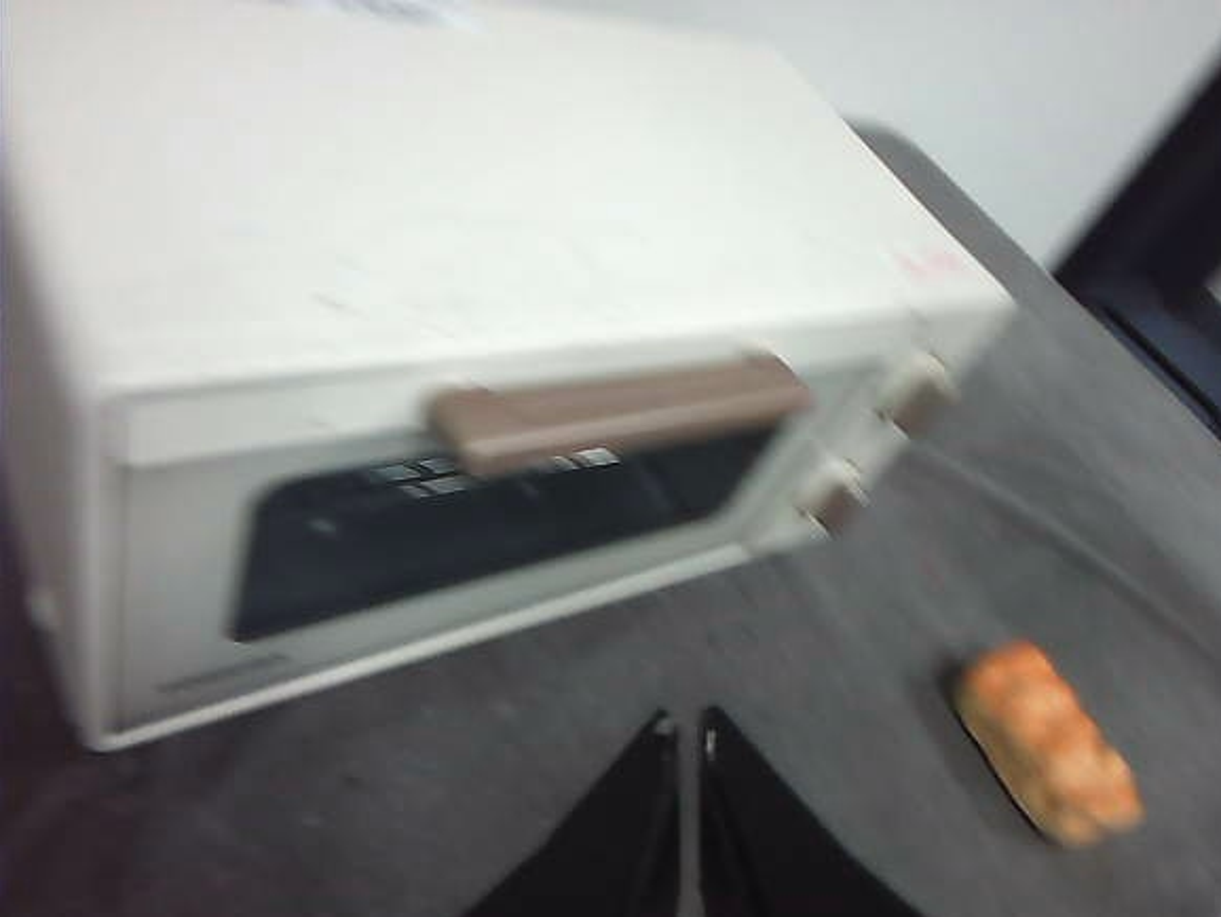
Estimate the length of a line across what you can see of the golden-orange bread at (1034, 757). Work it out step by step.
Actual size ≈ 5.6 cm
Edge pixels: (1003, 781), (1088, 718)
Size in pixels = √((1088 - 1003)² + (781 - 718)²) = 106 px
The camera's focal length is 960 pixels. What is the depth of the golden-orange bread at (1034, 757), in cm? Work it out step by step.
Depth = focal length · actual size / size in pixels = 960 · 5.6 / 106 = 50.7 cm
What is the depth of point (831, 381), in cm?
40.1
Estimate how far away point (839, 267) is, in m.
0.38
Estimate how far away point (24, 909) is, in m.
0.31
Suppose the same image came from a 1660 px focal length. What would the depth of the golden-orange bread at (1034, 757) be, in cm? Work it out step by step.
Depth = focal length · actual size / size in pixels = 1660 · 5.6 / 106 = 87.7 cm
